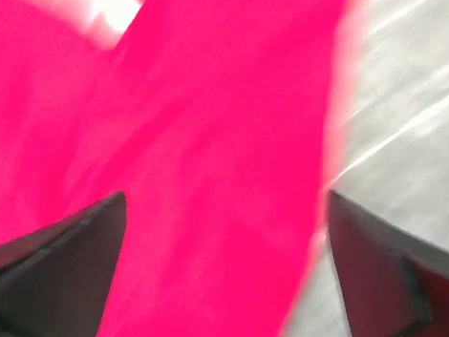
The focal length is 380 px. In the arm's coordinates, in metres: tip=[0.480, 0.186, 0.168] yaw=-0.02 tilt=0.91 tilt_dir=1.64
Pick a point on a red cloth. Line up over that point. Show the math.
Red cloth: at (198, 117)
Going straight down, the gripper lands at: (257, 183)
Error right in the image: about -0.047 m
Error up in the image: about 0.052 m
Image right, in the arm's axes = (cos(yaw), sin(yaw)) = (cos(-0.02), sin(-0.02)) = (1.000, -0.020)
Image up, in the arm's axes = (-sin(yaw), cos(yaw)) = (0.020, 1.000)
Move = error right * image right + error up * image up = -0.047 * (1.000, -0.020) + 0.052 * (0.020, 1.000) = (-0.046, 0.053) m
New position = tip + move = (0.480, 0.186) + (-0.046, 0.053) = (0.434, 0.239) m
Distance to move = sqrt((-0.046)^2 + 0.053^2) = 0.070 m
Lined up before the move (within 0.02 m)? 0.070 >= 0.02, so no
